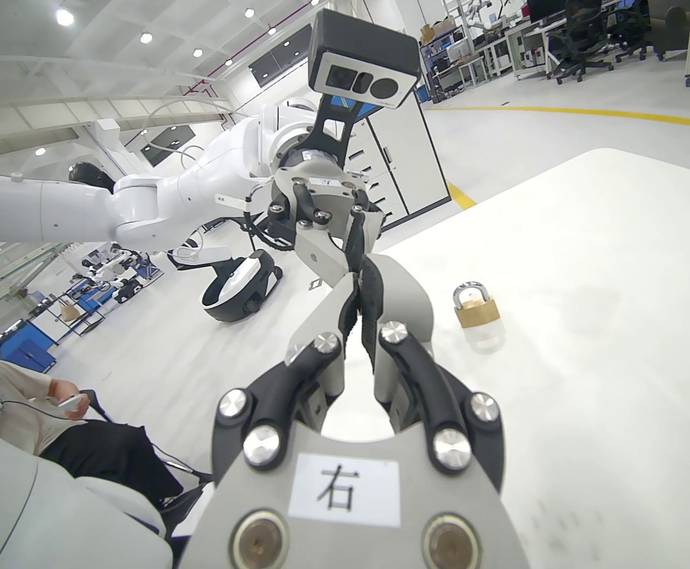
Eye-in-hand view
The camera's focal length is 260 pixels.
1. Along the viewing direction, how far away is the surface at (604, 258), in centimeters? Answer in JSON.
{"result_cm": 27.0}
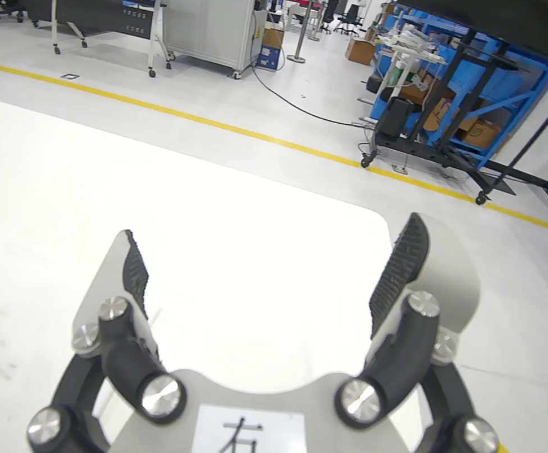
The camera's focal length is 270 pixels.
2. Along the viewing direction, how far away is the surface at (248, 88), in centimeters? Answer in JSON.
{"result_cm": 274.5}
